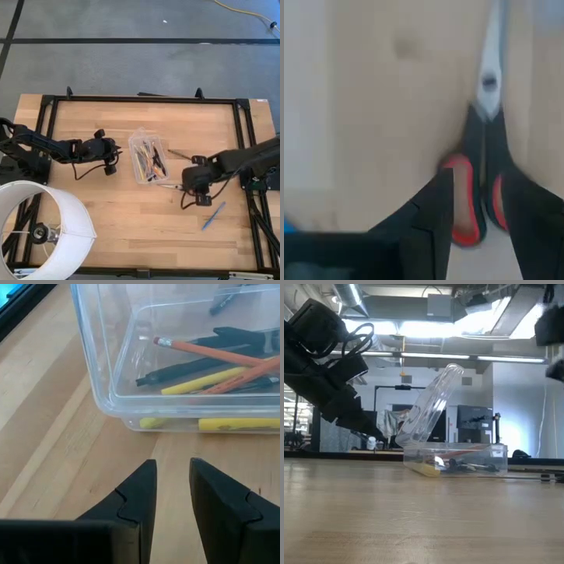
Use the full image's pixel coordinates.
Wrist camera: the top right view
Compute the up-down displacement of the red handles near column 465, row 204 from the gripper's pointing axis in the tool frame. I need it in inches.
Down 2.0 in
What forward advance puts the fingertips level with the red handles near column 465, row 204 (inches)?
2.2 in
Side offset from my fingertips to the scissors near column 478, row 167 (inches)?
Right 0.4 in
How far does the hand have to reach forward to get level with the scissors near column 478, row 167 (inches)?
2.5 in
